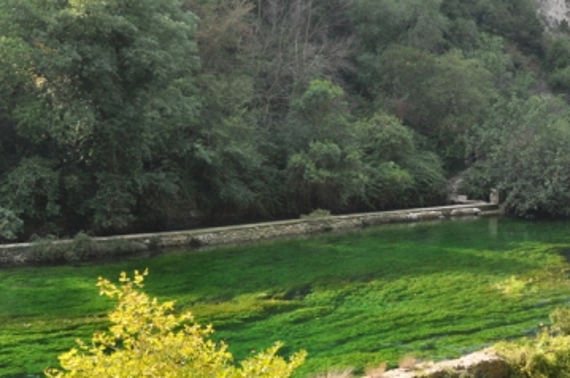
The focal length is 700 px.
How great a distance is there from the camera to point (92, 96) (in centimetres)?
1964

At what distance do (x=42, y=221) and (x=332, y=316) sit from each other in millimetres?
10526

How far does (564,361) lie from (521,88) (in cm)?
3208

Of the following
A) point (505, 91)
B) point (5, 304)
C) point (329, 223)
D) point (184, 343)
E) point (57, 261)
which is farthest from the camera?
point (505, 91)

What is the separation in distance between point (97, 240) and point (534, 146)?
1827 centimetres

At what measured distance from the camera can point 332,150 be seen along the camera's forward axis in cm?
2457

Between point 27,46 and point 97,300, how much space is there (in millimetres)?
8375

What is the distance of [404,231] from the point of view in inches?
952

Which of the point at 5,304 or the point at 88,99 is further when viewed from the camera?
the point at 88,99

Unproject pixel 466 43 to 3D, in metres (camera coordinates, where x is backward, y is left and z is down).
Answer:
(-41.31, -10.72, -8.59)

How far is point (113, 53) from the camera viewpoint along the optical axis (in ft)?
63.5

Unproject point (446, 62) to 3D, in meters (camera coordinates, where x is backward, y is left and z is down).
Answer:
(-33.30, -7.72, -6.01)

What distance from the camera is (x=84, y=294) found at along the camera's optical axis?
14.5 meters

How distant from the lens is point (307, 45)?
3119 centimetres

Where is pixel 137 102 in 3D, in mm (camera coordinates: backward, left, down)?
(-20064, 4187, -2460)

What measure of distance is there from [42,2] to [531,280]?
1473 cm

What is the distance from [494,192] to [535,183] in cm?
179

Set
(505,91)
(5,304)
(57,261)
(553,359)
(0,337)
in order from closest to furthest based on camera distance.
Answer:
(553,359), (0,337), (5,304), (57,261), (505,91)

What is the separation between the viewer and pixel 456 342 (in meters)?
11.0

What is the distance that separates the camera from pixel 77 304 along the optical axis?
1373 cm

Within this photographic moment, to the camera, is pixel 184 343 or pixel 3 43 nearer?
pixel 184 343

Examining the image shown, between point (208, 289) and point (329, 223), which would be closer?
point (208, 289)

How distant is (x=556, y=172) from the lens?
90.4 ft
